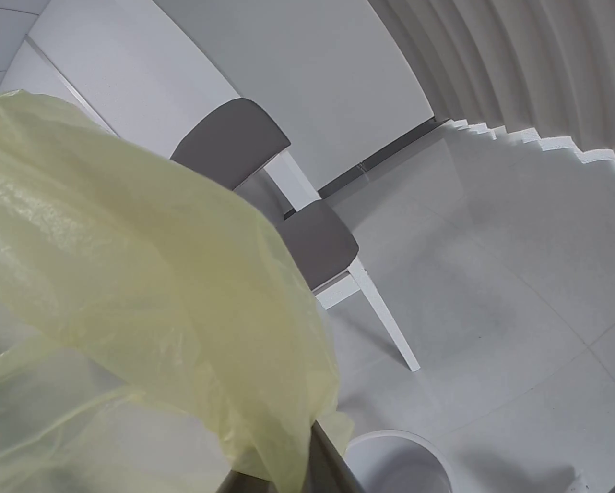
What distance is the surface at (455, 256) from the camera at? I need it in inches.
Depth: 32.4 in.
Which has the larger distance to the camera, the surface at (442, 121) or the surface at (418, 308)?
The surface at (442, 121) sits farther back.
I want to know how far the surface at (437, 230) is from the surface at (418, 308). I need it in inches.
Looks like 15.3 in.
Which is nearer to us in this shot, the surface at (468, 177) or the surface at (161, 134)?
That's the surface at (468, 177).
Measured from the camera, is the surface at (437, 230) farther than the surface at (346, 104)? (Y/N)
N
